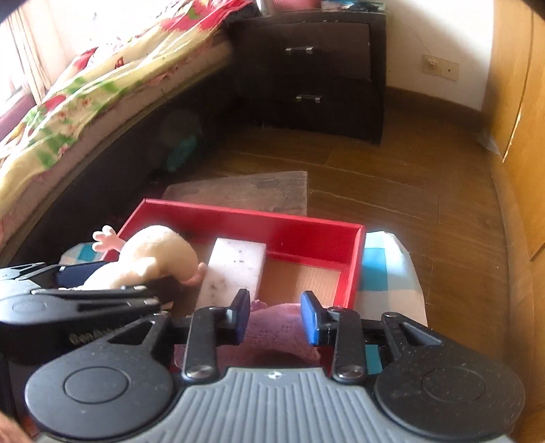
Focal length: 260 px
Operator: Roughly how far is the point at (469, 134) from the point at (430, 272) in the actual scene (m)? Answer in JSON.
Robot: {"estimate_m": 0.798}
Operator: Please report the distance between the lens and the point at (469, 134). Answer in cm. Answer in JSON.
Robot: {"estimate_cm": 84.3}
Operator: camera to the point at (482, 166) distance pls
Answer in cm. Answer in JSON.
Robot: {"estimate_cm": 70.9}
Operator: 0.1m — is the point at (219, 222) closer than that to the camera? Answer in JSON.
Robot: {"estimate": false}
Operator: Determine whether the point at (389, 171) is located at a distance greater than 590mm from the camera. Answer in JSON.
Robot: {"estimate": true}
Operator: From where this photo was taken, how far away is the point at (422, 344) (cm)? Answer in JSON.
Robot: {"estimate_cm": 6.6}
